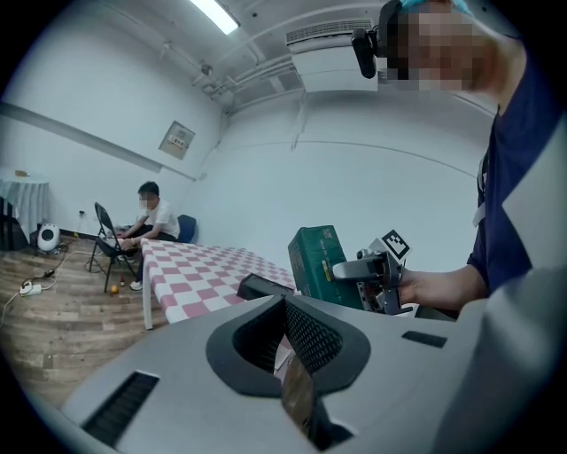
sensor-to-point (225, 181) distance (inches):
72
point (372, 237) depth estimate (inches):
38
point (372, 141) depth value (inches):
41
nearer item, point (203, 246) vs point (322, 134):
point (203, 246)
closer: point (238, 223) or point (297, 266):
point (297, 266)
